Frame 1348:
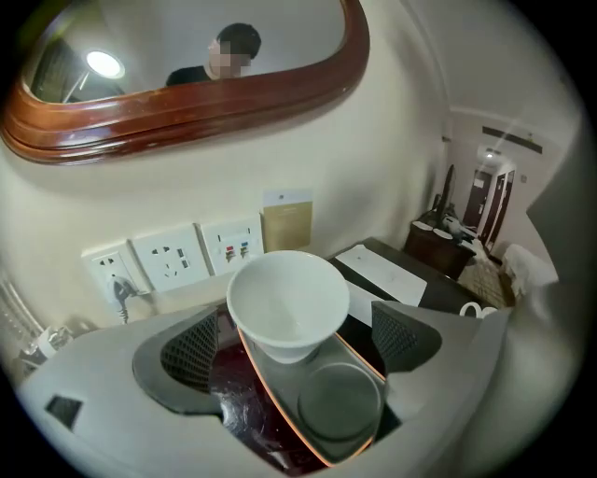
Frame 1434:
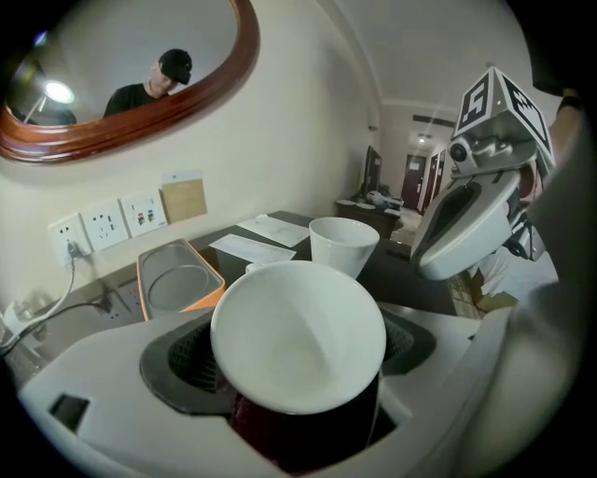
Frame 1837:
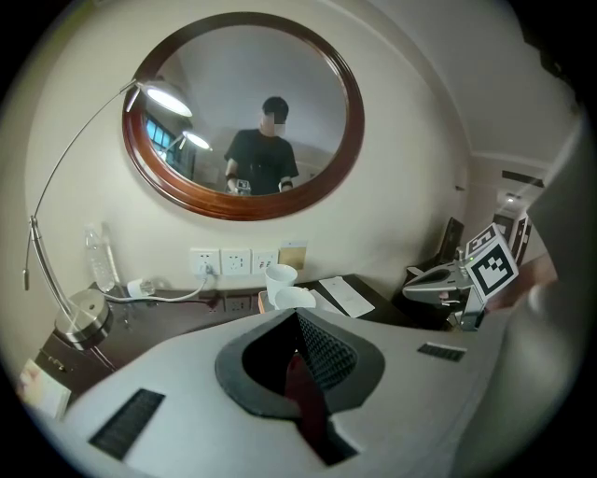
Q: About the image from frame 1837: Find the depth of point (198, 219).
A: 35.3 centimetres
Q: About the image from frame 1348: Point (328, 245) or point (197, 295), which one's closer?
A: point (197, 295)
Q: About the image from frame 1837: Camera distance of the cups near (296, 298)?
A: 29.7 centimetres
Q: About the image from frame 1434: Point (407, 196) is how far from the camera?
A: 311.9 centimetres
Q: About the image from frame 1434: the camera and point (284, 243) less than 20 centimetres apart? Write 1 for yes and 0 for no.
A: 0
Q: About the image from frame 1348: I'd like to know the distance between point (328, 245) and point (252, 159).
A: 25.7 centimetres
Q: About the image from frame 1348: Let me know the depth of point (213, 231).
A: 17.8 centimetres
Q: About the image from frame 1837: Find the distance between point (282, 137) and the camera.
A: 36.2 centimetres
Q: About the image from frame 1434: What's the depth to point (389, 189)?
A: 262.2 centimetres
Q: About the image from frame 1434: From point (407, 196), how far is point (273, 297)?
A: 441.2 centimetres
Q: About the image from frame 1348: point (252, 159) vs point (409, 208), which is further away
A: point (409, 208)
